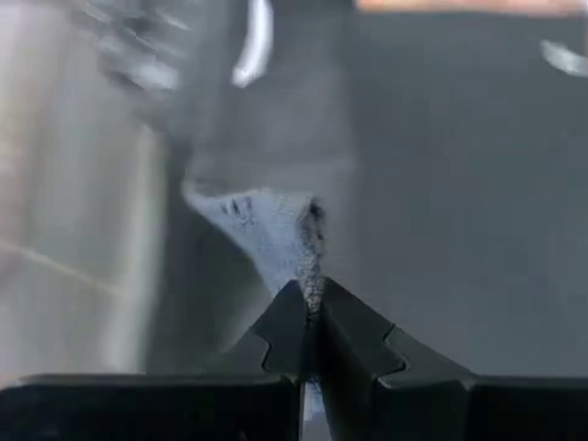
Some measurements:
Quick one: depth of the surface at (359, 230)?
12.9in

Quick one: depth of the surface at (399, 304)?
12.5in

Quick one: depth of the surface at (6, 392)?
1.3in

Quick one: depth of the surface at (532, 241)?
13.3in

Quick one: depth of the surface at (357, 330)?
2.9in

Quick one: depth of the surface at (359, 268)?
12.7in

